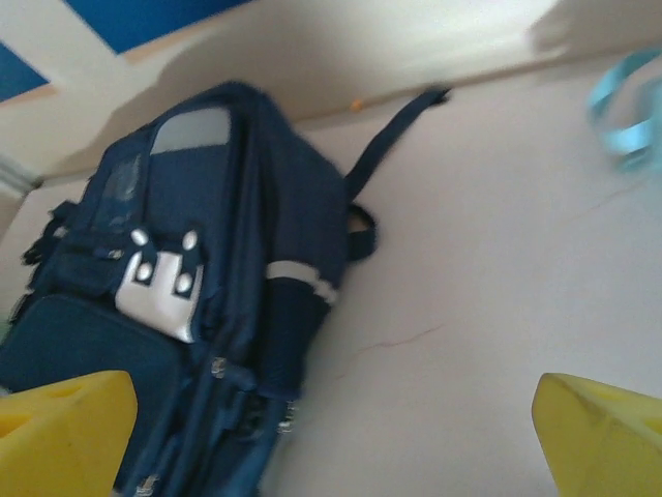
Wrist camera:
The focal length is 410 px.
Let me know the depth of the bag at (186, 311). In centimetres, please. 30.2
which is nearer, the spot at pixel (246, 134) or the spot at pixel (386, 146) spot at pixel (246, 134)
Is the spot at pixel (162, 437) further away from the camera than the spot at pixel (494, 36)? No.
the depth at the spot at pixel (381, 148)? In centimetres, please. 38.8
